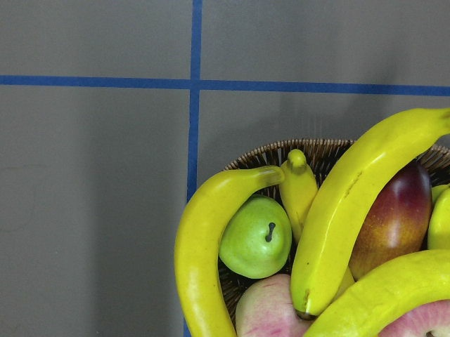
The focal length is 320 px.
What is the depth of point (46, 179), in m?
0.350
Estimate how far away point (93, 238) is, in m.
0.352
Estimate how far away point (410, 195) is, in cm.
27.6
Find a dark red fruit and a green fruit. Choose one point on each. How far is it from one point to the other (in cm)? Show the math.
Dark red fruit: pixel (394, 217), depth ≈ 27.6 cm
Green fruit: pixel (254, 235), depth ≈ 27.0 cm
Gap across the image ≈ 12.0 cm
Depth gap = 27.6 - 27.0 = 0.6 cm
Distance = √(gap across the image² + depth gap²) = √(12.0² + 0.6²) = 12.0 cm
